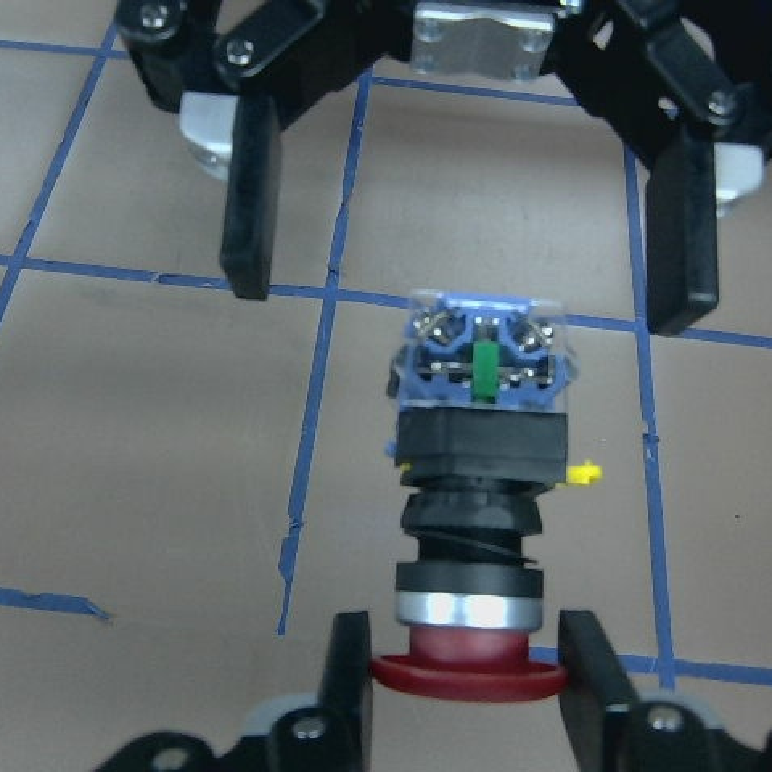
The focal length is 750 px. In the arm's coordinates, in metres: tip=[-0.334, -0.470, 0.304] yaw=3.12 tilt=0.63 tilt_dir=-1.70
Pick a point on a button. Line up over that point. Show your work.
Button: pixel (478, 467)
Where the gripper would land: (462, 656)
Error right in the picture ≈ -0.001 m
Error up in the picture ≈ 0.026 m
Picture right, in the arm's axes = (cos(yaw), sin(yaw)) = (cos(3.12), sin(3.12)) = (-1.000, 0.022)
Picture up, in the arm's axes = (-sin(yaw), cos(yaw)) = (-0.022, -1.000)
Move = error right × picture right + error up × picture up = -0.001 × (-1.000, 0.022) + 0.026 × (-0.022, -1.000) = (0.000, -0.026) m
Target = tip + move = (-0.334, -0.470) + (0.000, -0.026) = (-0.334, -0.496) m
Distance to move = √(0.000² + (-0.026)²) = 0.026 m
Lined up to begin with (within 0.02 m)? 0.026 ≥ 0.02, so no
